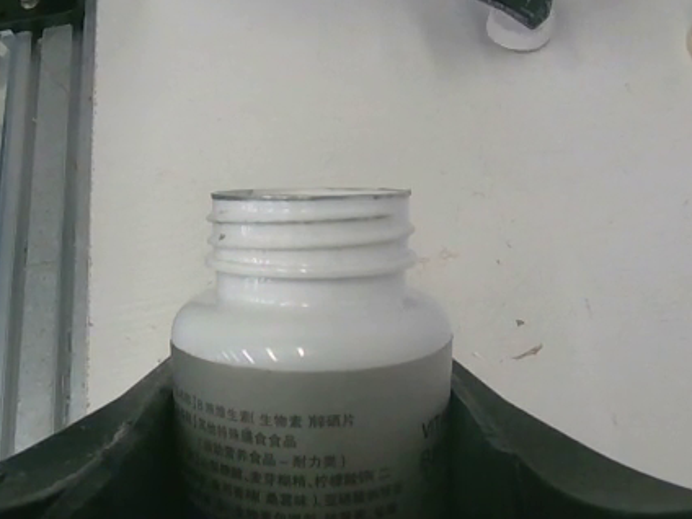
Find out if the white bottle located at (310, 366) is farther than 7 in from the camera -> no
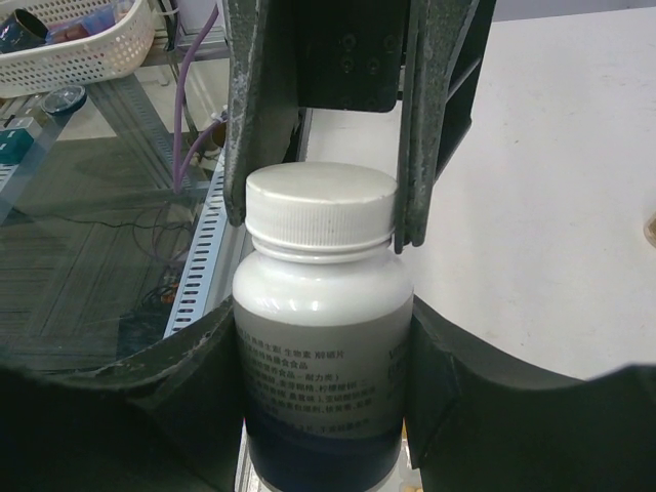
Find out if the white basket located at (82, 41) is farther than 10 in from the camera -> yes
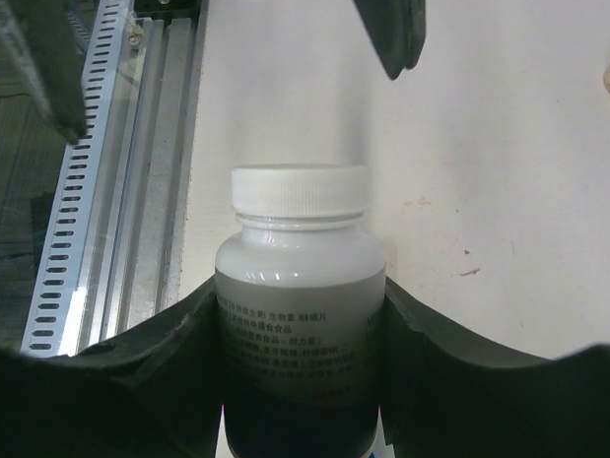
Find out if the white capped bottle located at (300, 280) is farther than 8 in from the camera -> no
